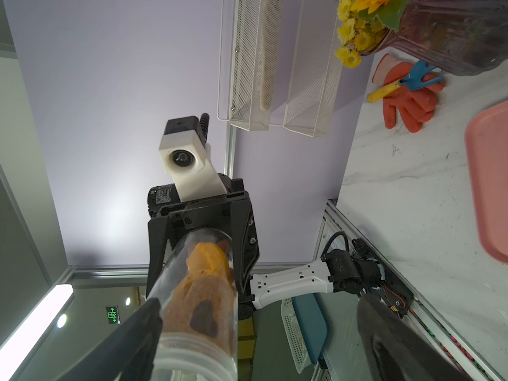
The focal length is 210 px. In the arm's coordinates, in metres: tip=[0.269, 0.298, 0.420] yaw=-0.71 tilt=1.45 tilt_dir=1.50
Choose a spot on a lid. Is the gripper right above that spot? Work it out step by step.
Lid: pixel (197, 357)
Where the gripper would land: right of the image
Gap right in the image ≈ -0.018 m
Gap up in the image ≈ -0.019 m
Image right, in the arm's axes = (cos(yaw), sin(yaw)) = (cos(-0.71), sin(-0.71)) = (0.758, -0.652)
Image up, in the arm's axes = (-sin(yaw), cos(yaw)) = (0.652, 0.758)
Move = gap right × image right + gap up × image up = -0.018 × (0.758, -0.652) + (-0.019) × (0.652, 0.758) = (-0.026, -0.003) m
Goal = tip + move = (0.269, 0.298) + (-0.026, -0.003) = (0.243, 0.295) m
Length of the move = √((-0.026)² + (-0.003)²) = 0.026 m
Lined up (within 0.02 m)? 0.026 ≥ 0.02, so no
